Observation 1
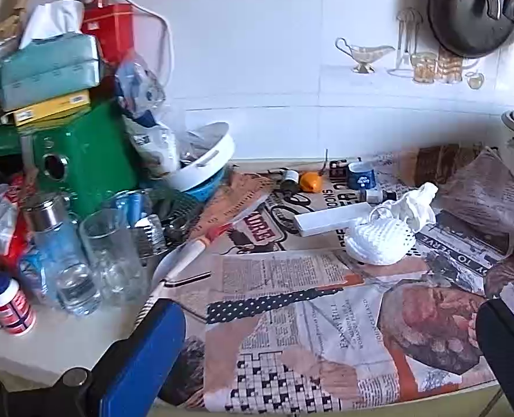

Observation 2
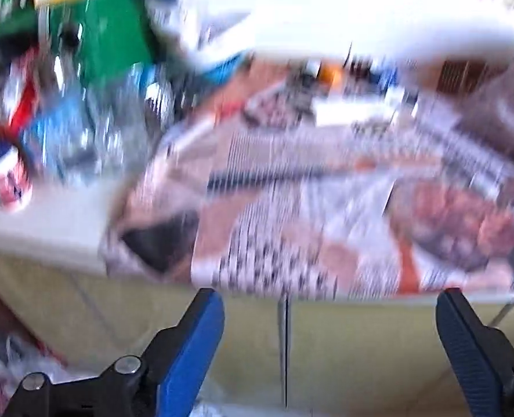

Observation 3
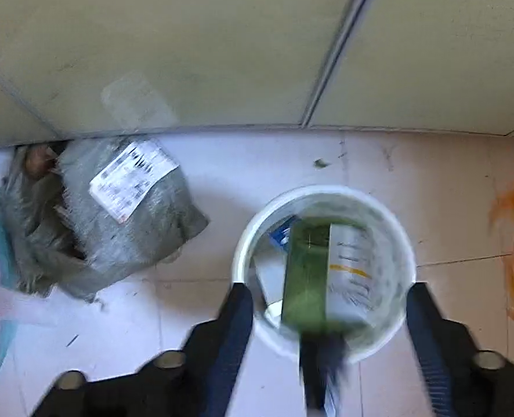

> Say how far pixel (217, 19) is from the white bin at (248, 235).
19.8 centimeters
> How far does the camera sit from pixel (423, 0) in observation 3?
21.1 centimeters
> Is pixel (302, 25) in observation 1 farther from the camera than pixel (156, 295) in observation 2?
yes
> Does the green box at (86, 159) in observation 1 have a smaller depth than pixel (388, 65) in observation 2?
yes
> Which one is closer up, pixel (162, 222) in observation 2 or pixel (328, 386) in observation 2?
pixel (162, 222) in observation 2
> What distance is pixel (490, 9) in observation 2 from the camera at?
57.4 centimeters
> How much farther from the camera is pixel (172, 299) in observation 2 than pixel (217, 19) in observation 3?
23.7 centimeters
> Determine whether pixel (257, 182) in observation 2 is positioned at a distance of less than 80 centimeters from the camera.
yes
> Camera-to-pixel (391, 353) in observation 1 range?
39.7 centimeters
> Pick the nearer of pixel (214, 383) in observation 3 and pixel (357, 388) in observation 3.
pixel (214, 383) in observation 3
